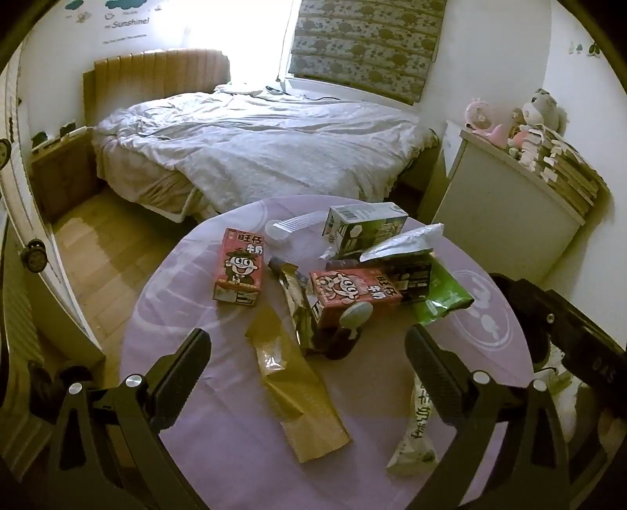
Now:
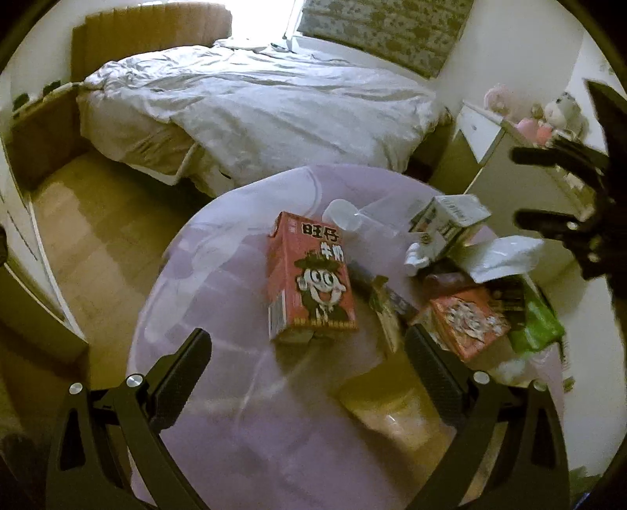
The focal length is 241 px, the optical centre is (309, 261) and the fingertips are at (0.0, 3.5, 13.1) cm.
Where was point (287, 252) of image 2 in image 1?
[224, 248]
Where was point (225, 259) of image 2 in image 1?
[194, 257]
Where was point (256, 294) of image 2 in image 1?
[210, 276]
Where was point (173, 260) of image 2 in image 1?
[166, 259]
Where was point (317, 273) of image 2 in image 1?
[240, 259]
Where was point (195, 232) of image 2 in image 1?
[179, 245]
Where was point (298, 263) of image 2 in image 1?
[228, 254]
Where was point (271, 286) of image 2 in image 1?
[217, 271]
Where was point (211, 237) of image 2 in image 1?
[189, 246]
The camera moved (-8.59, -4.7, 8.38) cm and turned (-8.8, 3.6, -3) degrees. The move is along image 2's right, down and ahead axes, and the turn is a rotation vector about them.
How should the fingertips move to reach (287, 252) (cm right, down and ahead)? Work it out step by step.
Same point in image 1: (224, 248)
Lens distortion: small
Without the rotation = (224, 248) rotated by (8.8, -3.6, 3) degrees = (206, 204)
Shift in x = 206 − 287 = -81 px
Pixels from centre = 206 − 309 = -103 px
Depth = (focal length × move right − pixels from centre × move ahead) / shift = (241 × (-8.59) − (-103) × 8.38) / (-81) = (-2070.19 − (-863.14)) / (-81) = -1207.05 / (-81) = 14.9 cm
Right of the camera = (x − centre x) × depth / focal length = (287 − 309) × 14.9 / 241 = -1.4 cm
Down from the camera = (y − centre y) × depth / focal length = (252 − 261) × 14.9 / 241 = -0.6 cm
Offset = (right, down, depth) − fingertips = (-1.4, -0.6, 14.9) − (0.0, 3.5, 13.1) = (-1.4, -4.1, 1.8) cm
If I closed now, would that point be between the fingertips? no
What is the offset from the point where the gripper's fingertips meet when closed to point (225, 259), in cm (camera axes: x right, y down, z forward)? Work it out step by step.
Same point in image 1: (194, 257)
Lens distortion: too large to triangulate
Depth by eye ≈ 15.0 cm
Right of the camera ≈ -5.5 cm
Down from the camera ≈ -0.1 cm
Offset = (right, down, depth) − fingertips = (-5.5, -0.1, 15.0) − (0.0, 3.5, 13.1) = (-5.5, -3.6, 1.9) cm
If I closed now, would that point be between the fingertips? no
